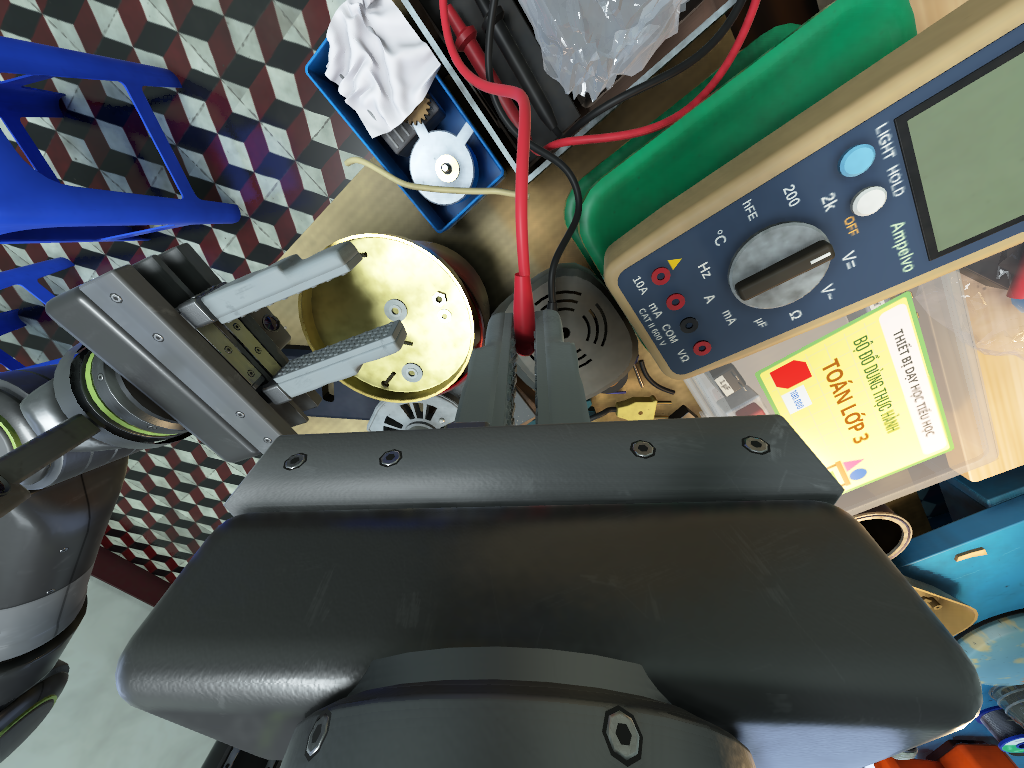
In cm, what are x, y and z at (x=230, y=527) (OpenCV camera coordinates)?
(-4.9, 2.5, 6.4)

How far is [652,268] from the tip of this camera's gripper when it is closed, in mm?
77

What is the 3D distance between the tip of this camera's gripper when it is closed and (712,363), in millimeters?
118

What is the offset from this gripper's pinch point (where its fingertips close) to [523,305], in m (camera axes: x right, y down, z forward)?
(-0.002, -0.007, -0.022)

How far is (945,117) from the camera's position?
0.13 m

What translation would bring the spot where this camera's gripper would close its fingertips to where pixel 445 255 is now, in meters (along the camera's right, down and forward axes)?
(-0.062, -0.085, 0.144)

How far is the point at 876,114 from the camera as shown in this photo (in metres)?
0.14

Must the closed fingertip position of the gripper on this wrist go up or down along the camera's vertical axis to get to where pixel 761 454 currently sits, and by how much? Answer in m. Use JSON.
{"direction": "down", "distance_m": 0.036}

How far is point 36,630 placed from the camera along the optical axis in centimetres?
26.1

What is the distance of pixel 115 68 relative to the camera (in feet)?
2.27

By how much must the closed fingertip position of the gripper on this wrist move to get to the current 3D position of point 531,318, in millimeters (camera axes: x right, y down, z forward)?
(2, -3, -18)

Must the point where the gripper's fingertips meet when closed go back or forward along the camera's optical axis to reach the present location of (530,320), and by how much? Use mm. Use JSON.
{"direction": "back", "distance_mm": 18}

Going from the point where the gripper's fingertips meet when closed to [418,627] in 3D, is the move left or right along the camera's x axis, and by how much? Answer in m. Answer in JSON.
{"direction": "left", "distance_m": 0.018}

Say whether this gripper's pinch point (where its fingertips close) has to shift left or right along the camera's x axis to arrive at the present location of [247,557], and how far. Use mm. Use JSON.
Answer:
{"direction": "left", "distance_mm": 49}

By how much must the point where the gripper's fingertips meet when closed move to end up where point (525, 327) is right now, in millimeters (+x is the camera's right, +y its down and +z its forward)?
(-1, 1, -17)

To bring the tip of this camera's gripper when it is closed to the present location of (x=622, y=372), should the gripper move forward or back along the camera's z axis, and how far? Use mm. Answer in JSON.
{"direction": "forward", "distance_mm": 92}

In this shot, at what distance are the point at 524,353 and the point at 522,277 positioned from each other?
0.105 feet

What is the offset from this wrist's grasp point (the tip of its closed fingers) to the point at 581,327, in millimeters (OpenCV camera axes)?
(40, -14, 78)

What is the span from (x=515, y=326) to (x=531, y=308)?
10 millimetres
